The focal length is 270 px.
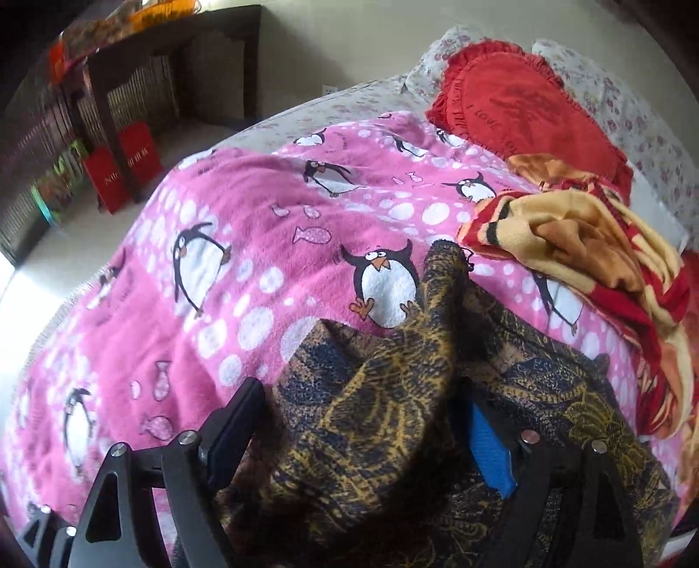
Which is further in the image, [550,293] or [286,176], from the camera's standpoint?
[286,176]

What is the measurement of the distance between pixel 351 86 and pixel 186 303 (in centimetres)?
117.1

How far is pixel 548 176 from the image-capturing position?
0.259 m

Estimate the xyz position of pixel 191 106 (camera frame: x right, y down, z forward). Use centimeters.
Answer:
(-108.8, -138.5, 118.8)

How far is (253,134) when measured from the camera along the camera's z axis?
11.86 inches

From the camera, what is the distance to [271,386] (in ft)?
0.363

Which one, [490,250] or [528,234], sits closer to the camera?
[528,234]

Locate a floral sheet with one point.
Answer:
(612, 101)

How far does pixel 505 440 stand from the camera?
0.211 ft

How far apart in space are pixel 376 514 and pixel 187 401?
101 millimetres

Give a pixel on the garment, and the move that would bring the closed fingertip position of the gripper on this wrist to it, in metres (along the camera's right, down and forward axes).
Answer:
(371,420), offset (0.005, -0.005, -0.055)

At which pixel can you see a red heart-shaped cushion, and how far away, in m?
(524,114), 0.300 m

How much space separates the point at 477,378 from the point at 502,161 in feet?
1.215

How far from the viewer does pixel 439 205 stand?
0.182m

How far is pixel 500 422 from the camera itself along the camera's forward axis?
0.073 m

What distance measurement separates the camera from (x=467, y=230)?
6.24 inches

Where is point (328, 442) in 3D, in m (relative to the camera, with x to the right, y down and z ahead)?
(-0.007, 0.038, 0.071)

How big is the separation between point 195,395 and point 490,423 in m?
0.128

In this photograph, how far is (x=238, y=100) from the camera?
3.486 ft

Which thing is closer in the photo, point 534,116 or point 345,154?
point 345,154
